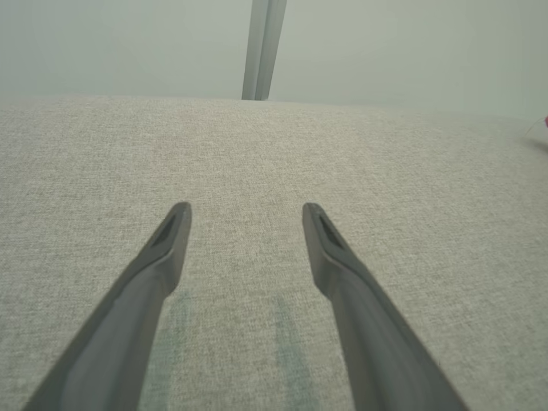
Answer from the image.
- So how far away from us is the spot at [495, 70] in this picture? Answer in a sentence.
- The depth is 775 mm.
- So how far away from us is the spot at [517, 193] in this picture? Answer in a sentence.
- The depth is 263 mm.
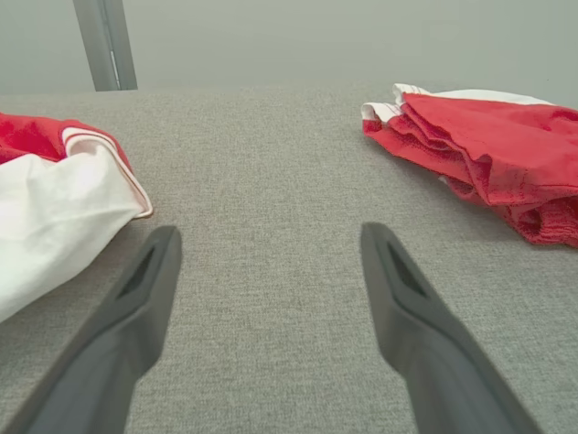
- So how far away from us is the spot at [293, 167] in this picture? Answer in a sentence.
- The depth is 319 mm.
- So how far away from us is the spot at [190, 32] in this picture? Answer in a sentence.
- The depth is 713 mm.
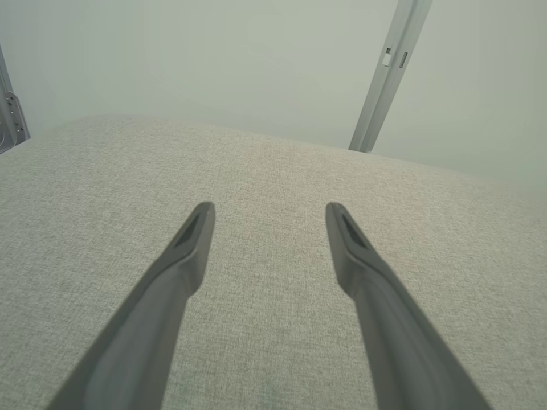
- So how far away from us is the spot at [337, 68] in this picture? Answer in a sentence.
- The depth is 652 mm.
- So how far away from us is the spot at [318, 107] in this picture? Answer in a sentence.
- The depth is 709 mm.
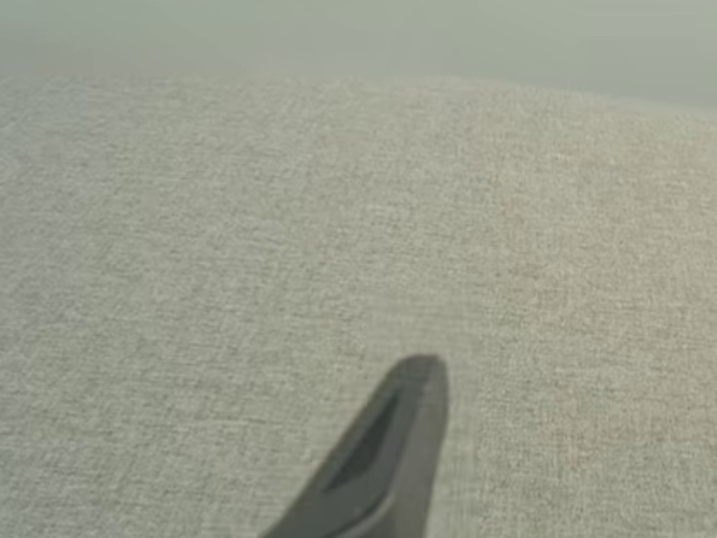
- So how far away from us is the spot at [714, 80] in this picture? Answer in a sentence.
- The depth is 717 mm.
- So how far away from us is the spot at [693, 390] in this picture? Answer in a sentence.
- The depth is 232 mm.
